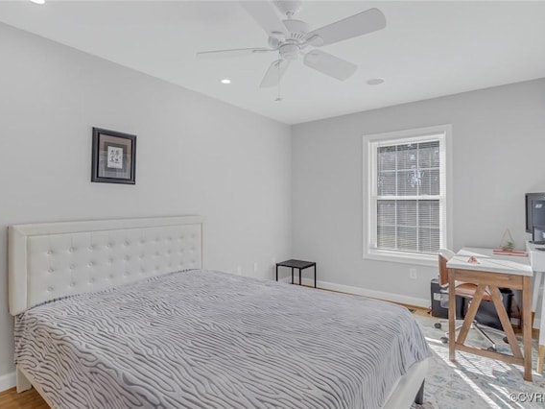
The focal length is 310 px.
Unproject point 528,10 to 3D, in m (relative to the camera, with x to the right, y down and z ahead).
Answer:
(1.65, -1.25, 2.08)

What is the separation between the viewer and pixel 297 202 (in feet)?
16.5

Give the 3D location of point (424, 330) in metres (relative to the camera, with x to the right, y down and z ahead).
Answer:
(1.54, 1.28, 3.25)

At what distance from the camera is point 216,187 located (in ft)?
12.4

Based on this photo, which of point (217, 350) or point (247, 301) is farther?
point (247, 301)

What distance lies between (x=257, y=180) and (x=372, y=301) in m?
2.55

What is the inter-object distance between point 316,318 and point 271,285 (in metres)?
0.80

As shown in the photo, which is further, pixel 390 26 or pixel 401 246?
pixel 401 246

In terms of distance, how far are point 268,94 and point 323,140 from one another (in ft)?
4.63

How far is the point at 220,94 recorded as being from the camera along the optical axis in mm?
3577

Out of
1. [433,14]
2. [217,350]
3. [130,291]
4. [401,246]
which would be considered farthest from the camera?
[401,246]

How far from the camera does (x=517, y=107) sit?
3352 mm

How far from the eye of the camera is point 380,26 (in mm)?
1662

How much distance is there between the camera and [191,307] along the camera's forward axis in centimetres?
215

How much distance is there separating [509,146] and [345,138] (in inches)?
73.0

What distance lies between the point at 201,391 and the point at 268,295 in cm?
123

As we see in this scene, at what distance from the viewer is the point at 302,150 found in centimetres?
493

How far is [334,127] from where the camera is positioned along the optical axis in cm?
460

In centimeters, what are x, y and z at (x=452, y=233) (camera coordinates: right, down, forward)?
(209, 34, 373)

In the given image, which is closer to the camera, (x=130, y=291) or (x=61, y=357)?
(x=61, y=357)

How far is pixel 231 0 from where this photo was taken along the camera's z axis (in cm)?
190

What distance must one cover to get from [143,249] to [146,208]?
40 cm

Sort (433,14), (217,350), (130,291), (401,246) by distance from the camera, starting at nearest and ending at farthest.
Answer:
(217,350) → (433,14) → (130,291) → (401,246)
